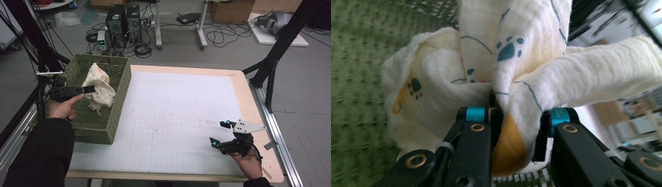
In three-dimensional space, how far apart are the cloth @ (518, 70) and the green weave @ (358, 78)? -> 17.6 centimeters
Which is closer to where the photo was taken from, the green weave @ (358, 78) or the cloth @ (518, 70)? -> the cloth
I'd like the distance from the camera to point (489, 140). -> 6.5 centimeters
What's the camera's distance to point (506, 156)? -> 7.8 centimeters
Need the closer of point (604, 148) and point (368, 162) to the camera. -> point (604, 148)
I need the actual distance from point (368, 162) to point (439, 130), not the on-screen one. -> 9.1 centimeters
